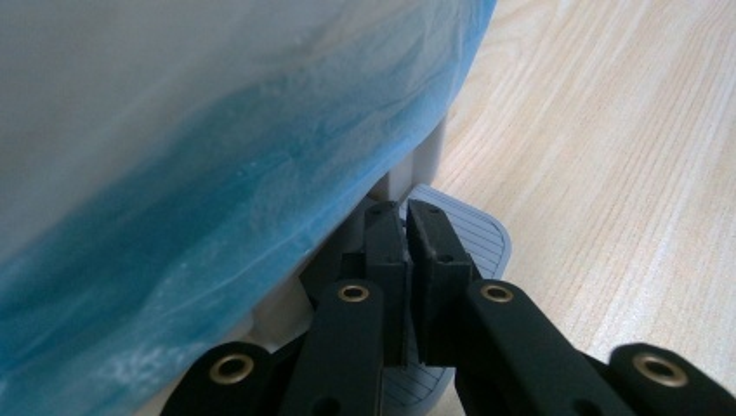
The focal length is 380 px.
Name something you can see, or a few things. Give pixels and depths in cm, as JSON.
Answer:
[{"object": "pedal", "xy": [473, 238], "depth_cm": 11.9}]

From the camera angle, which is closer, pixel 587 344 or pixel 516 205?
pixel 587 344

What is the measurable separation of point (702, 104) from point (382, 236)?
165 millimetres

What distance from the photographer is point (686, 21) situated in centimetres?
19.5

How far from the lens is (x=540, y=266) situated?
4.79 inches

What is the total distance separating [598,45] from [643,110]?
0.166ft

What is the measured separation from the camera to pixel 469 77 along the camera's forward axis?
0.184 meters

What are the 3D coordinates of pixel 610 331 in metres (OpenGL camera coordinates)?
(0.069, -0.036, -0.107)

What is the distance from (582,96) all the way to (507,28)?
0.214 feet

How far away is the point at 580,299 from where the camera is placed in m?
0.114

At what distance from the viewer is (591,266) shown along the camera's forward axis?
120 mm

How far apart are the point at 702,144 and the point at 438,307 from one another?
5.67 inches

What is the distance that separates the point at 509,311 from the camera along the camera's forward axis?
6.0 cm

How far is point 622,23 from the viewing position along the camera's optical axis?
0.654 feet

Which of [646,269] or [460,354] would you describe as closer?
[460,354]

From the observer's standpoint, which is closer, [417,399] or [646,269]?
[417,399]

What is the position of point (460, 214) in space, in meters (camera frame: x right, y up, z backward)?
(0.030, -0.002, -0.124)

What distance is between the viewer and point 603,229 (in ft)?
0.418
